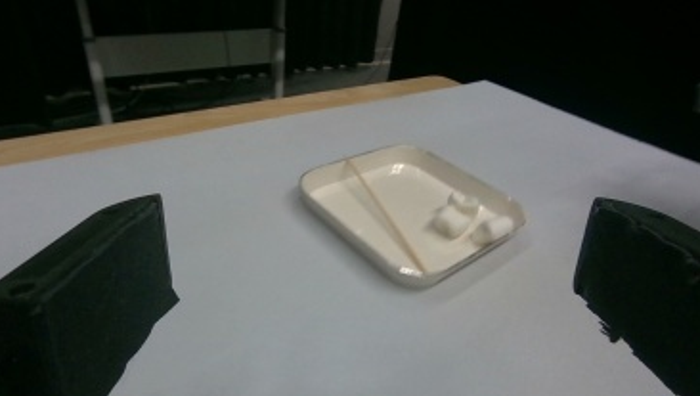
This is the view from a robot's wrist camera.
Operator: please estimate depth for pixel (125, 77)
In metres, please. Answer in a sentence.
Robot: Looking through the camera, pixel (125, 77) is about 1.614 metres away.
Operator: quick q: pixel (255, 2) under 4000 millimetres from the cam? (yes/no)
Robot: Yes
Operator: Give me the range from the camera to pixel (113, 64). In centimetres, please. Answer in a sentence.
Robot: In this image, the depth of pixel (113, 64) is roughly 152.9 centimetres.
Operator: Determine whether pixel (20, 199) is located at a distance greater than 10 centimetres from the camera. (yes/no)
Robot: Yes
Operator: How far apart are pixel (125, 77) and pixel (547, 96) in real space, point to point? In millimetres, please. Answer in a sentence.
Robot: distance from pixel (125, 77) to pixel (547, 96) is roughly 1519 millimetres
